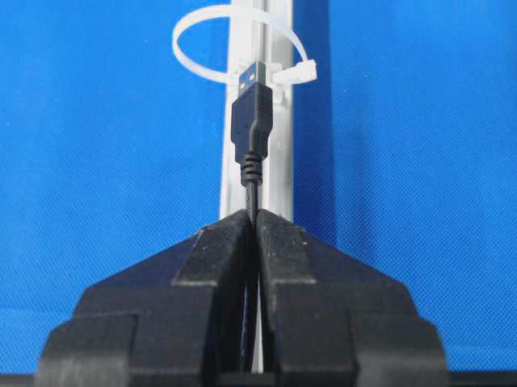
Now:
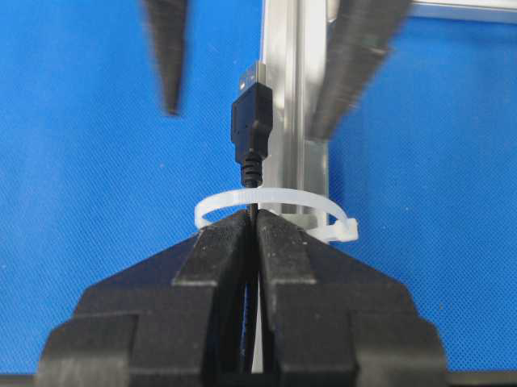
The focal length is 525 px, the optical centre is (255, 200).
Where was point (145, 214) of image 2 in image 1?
[133, 80]
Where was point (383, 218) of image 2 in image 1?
[344, 82]
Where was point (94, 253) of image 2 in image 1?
[88, 111]
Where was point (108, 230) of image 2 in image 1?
[100, 93]
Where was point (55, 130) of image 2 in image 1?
[49, 11]
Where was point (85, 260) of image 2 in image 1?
[80, 117]
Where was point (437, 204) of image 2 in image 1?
[393, 71]
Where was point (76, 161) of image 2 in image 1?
[69, 37]
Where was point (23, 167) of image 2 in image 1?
[22, 42]
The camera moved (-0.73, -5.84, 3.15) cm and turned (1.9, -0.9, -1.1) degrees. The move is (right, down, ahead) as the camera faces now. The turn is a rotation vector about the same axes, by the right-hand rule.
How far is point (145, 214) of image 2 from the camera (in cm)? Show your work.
Match in image 1: (133, 80)
Lens distortion: small
Corrected for the turn = (133, 80) rotated by (-1.9, 0.9, 1.1) degrees = (145, 96)
Parallax in y = 96 - 214 = -118 px
Pixels from centre = 96 - 200 = -104 px
Depth = (focal length * move down - pixels from centre * move ahead) / parallax = (525 * (-5.84) - (-104) * 3.15) / (-118) = (-3066 - (-327.6)) / (-118) = -2738.4 / (-118) = 23.2 cm
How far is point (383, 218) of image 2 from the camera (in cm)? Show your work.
Match in image 1: (344, 82)
Lens distortion: small
Corrected for the turn = (344, 82) rotated by (-1.9, 0.9, 1.1) degrees = (354, 102)
Parallax in y = 102 - 218 = -116 px
Pixels from centre = 102 - 200 = -98 px
Depth = (focal length * move down - pixels from centre * move ahead) / parallax = (525 * (-5.84) - (-98) * 3.15) / (-116) = (-3066 - (-308.7)) / (-116) = -2757.3 / (-116) = 23.8 cm
